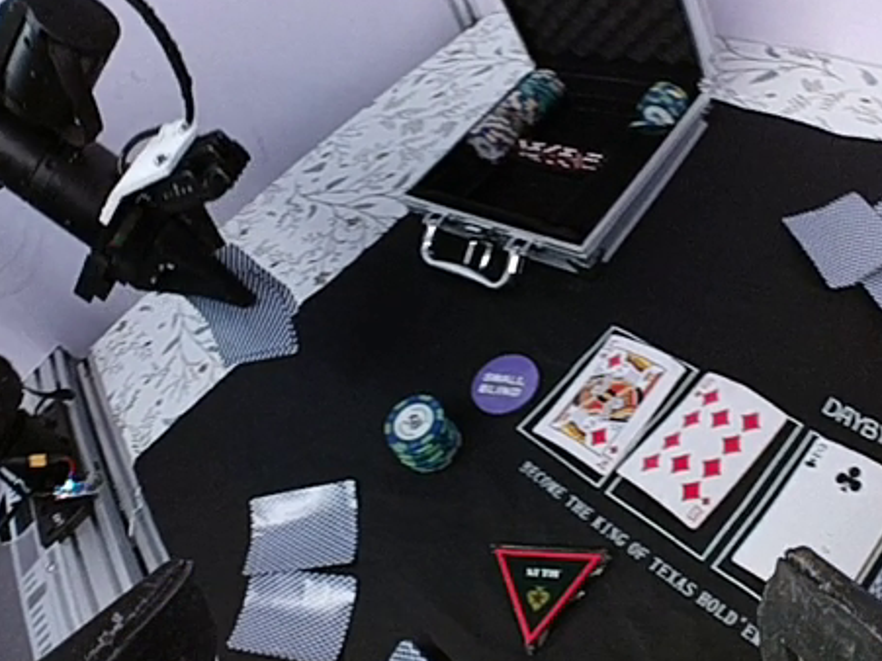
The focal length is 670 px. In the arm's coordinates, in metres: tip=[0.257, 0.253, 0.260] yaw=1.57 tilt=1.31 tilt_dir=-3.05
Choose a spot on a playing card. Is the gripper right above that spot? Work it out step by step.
Playing card: at (720, 429)
Spot straight below the gripper: below the image
Offset right in the image ≈ 0.054 m
Offset up in the image ≈ 0.164 m
Image right, in the arm's axes = (cos(yaw), sin(yaw)) = (cos(1.57), sin(1.57)) = (0.001, 1.000)
Image up, in the arm's axes = (-sin(yaw), cos(yaw)) = (-1.000, 0.001)
Move = offset right × image right + offset up × image up = 0.054 × (0.001, 1.000) + 0.164 × (-1.000, 0.001) = (-0.164, 0.054) m
Goal = tip + move = (0.257, 0.253) + (-0.164, 0.054) = (0.093, 0.307) m
Distance to move = √((-0.164)² + 0.054²) = 0.173 m
Lined up (within 0.02 m)? 0.173 ≥ 0.02, so no
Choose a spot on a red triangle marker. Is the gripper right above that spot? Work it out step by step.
Red triangle marker: at (542, 577)
Spot straight below the gripper: below the image
Offset right in the image ≈ -0.057 m
Offset up in the image ≈ 0.101 m
Image right, in the arm's axes = (cos(yaw), sin(yaw)) = (cos(1.57), sin(1.57)) = (0.001, 1.000)
Image up, in the arm's axes = (-sin(yaw), cos(yaw)) = (-1.000, 0.001)
Move = offset right × image right + offset up × image up = -0.057 × (0.001, 1.000) + 0.101 × (-1.000, 0.001) = (-0.101, -0.057) m
Goal = tip + move = (0.257, 0.253) + (-0.101, -0.057) = (0.156, 0.196) m
Distance to move = √((-0.101)² + (-0.057)²) = 0.116 m
Lined up (within 0.02 m)? 0.116 ≥ 0.02, so no
